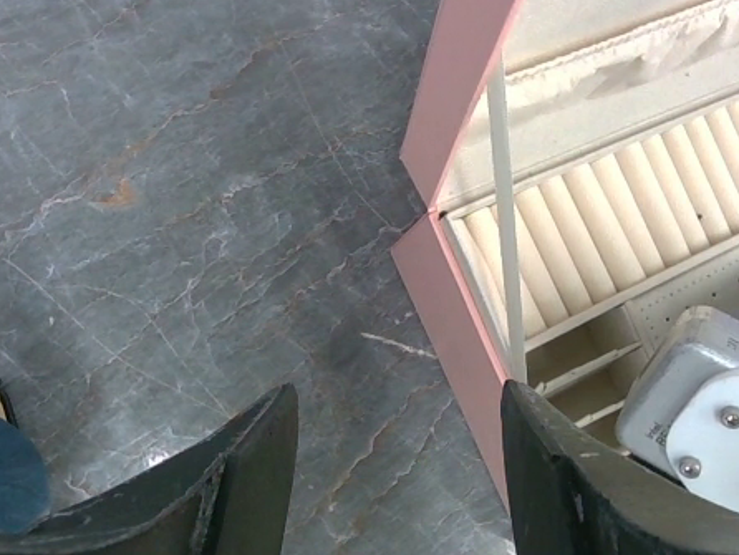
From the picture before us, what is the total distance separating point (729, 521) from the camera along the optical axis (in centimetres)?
6.9

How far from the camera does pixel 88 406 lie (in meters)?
0.304

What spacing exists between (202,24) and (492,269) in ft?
0.650

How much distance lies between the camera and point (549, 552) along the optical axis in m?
0.096

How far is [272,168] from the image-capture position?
0.338 meters

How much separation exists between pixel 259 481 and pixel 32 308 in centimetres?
24.2

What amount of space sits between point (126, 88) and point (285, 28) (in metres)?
0.087

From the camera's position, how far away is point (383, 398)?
1.080 ft

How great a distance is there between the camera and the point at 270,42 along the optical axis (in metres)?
0.349

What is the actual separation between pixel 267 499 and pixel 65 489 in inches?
8.90

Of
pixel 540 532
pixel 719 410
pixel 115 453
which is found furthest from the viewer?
pixel 115 453

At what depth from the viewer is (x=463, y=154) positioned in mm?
265

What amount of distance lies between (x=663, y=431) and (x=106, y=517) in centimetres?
14.3

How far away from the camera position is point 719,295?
28.8 cm

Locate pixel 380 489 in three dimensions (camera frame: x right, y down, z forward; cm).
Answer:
(0.6, 10.7, 32.1)

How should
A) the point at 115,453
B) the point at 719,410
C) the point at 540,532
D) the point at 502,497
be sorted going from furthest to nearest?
the point at 502,497, the point at 115,453, the point at 719,410, the point at 540,532

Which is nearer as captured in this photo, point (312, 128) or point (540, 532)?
point (540, 532)

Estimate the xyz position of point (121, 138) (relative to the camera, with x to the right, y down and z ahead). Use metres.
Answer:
(-0.120, -0.068, 0.327)

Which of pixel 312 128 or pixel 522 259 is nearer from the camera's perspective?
pixel 522 259

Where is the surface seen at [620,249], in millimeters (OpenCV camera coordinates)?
(113, -13, 289)

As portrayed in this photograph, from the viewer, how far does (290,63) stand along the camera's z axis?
349 mm

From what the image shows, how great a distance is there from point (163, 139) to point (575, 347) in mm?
224

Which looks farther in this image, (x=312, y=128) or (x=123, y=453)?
(x=312, y=128)
